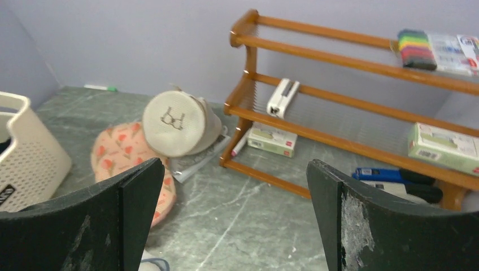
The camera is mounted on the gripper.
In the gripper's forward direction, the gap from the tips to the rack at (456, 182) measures 11 centimeters.
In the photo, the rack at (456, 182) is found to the right of the gripper.
